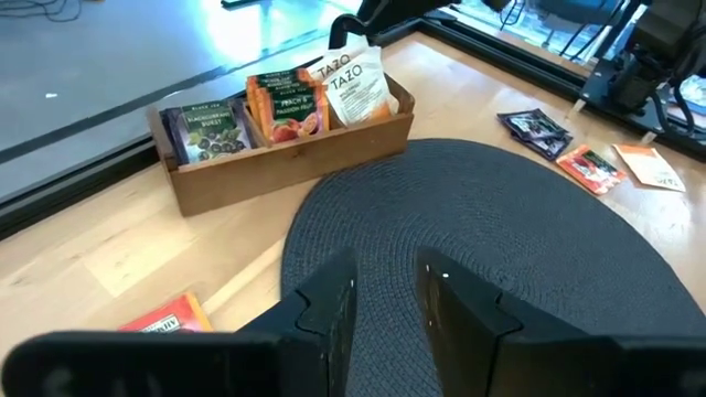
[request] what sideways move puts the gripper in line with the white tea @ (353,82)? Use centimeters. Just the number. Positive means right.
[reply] -1.4
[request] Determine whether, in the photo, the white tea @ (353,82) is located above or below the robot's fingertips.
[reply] above
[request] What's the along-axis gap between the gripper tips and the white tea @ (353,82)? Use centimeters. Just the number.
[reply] 28.9
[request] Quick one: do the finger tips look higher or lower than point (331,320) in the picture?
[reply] higher
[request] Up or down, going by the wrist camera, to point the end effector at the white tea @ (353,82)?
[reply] up
